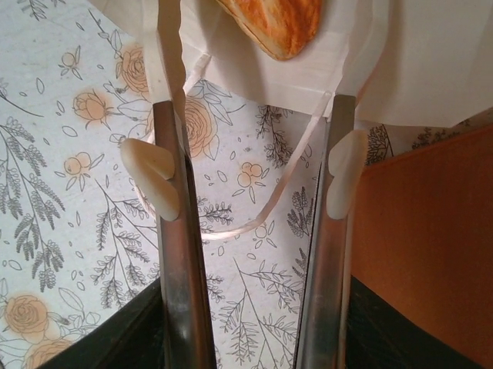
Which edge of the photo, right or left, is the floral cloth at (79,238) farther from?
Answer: Right.
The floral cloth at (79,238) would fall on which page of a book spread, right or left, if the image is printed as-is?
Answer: Left.
